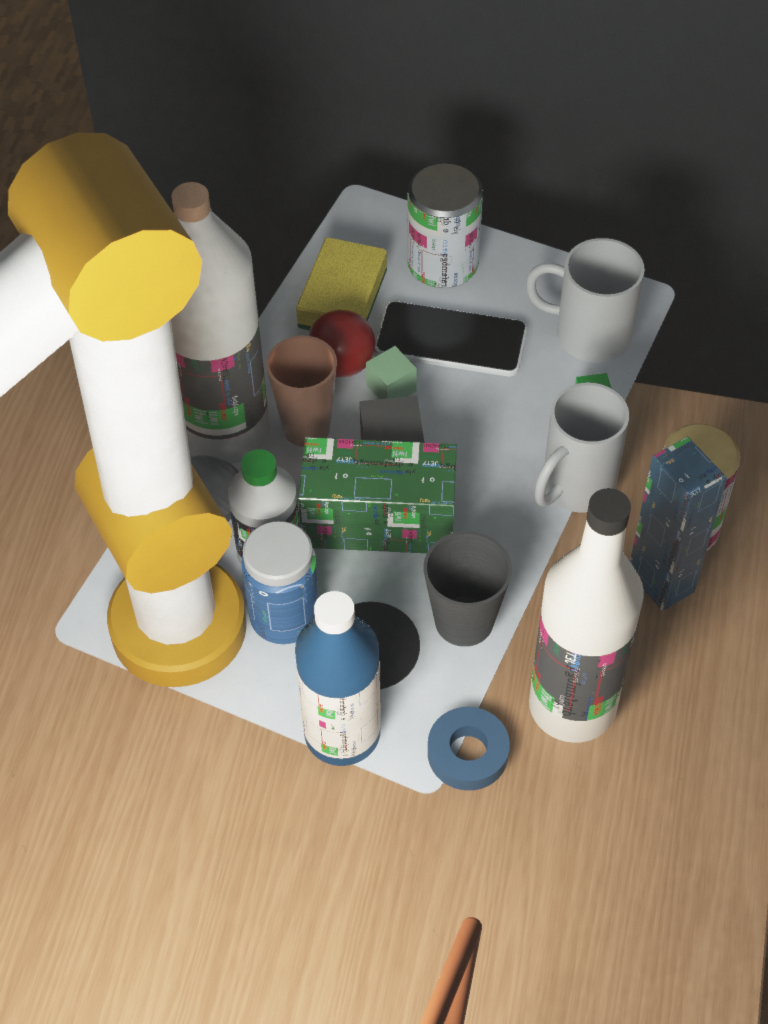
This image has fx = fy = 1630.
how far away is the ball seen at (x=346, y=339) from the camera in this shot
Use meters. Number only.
1.56
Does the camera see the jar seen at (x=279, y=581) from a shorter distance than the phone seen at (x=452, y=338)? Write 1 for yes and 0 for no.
1
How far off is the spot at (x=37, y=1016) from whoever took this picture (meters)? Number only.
1.26
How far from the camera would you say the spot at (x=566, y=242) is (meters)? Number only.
1.93
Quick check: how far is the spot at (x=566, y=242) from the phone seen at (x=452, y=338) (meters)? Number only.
0.37
